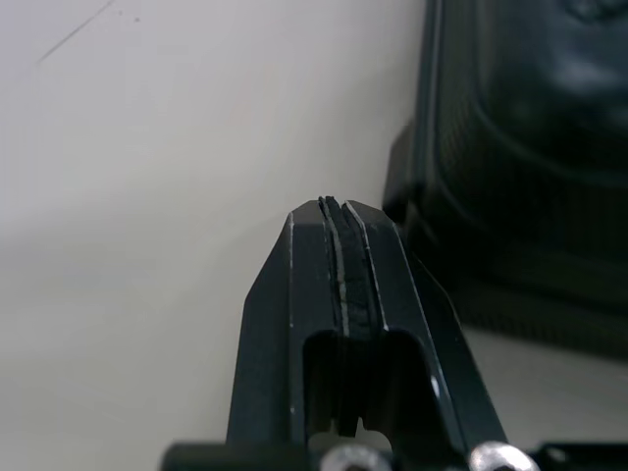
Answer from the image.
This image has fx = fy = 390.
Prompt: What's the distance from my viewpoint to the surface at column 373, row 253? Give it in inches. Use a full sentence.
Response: Along the camera's viewing axis, the surface at column 373, row 253 is 2.5 in out.

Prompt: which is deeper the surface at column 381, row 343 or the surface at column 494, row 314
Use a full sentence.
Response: For the surface at column 381, row 343 versus the surface at column 494, row 314, the deeper object is the surface at column 494, row 314.

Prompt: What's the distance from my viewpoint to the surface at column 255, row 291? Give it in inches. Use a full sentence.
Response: The depth of the surface at column 255, row 291 is 2.4 in.

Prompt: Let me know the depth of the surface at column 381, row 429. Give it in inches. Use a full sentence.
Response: From the look of it, the surface at column 381, row 429 is 2.4 in from the camera.

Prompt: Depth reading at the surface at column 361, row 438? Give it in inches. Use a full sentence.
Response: Measured from the camera, the surface at column 361, row 438 is 2.6 in away.

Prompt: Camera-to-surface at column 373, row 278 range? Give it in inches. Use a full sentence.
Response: Measured from the camera, the surface at column 373, row 278 is 2.4 in away.

